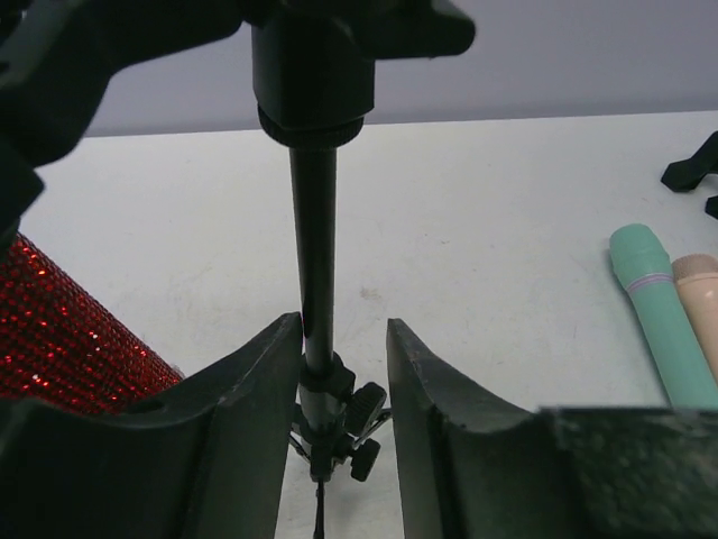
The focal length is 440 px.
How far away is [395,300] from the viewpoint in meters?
0.40

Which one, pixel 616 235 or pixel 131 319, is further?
pixel 616 235

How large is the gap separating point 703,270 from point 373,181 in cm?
32.3

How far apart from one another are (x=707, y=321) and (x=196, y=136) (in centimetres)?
54.8

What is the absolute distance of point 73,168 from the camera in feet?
1.57

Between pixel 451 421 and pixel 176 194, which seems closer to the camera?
pixel 451 421

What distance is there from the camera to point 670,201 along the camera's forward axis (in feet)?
1.65

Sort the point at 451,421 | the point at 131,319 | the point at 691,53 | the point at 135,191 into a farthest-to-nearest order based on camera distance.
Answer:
the point at 691,53 > the point at 135,191 > the point at 131,319 > the point at 451,421

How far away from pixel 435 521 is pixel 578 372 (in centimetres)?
34.4

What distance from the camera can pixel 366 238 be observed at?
44.1 cm

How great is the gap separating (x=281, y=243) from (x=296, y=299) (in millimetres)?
68

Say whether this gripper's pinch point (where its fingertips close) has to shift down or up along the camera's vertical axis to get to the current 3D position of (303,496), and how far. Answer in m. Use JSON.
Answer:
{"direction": "down", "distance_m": 0.132}

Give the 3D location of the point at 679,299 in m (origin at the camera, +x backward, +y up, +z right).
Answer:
(-0.378, -0.021, 0.279)

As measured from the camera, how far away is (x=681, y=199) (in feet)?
1.66

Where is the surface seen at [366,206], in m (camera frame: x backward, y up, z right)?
(-0.469, 0.073, 0.010)

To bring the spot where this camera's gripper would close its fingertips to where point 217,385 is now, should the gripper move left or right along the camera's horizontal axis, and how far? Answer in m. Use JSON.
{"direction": "left", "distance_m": 0.022}

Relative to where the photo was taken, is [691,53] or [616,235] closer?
[616,235]

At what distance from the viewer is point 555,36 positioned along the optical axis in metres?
0.52

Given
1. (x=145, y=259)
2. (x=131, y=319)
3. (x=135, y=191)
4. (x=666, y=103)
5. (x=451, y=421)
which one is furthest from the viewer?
(x=666, y=103)

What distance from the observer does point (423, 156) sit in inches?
20.73

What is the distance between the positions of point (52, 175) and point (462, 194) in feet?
1.47

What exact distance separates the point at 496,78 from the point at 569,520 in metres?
0.61

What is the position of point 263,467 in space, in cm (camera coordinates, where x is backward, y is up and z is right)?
(-9.7, -4.3, -2.1)

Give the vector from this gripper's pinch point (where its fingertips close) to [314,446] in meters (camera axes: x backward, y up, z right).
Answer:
(-0.067, -0.067, -0.016)

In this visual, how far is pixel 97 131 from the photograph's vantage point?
518mm

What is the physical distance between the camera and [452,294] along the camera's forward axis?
405mm

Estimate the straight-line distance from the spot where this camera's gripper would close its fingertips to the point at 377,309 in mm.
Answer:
242
